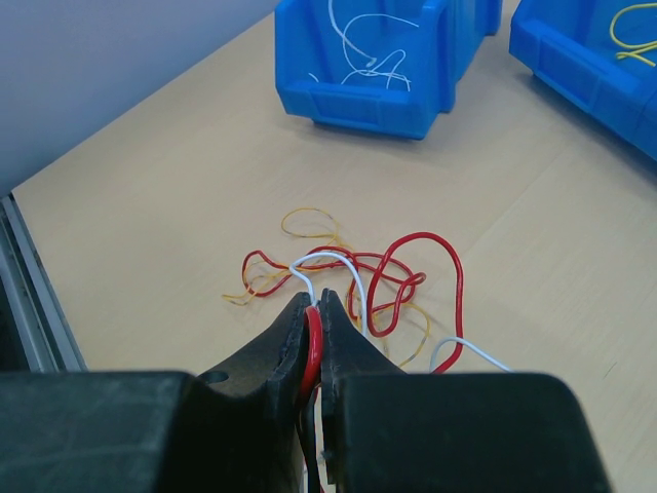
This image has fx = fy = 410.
range the surface at <495, 355> to the surface at <108, 283>: 329 mm.
range to the surface at <495, 355>: 246 mm.
camera depth of the surface at <307, 219>: 351 mm.
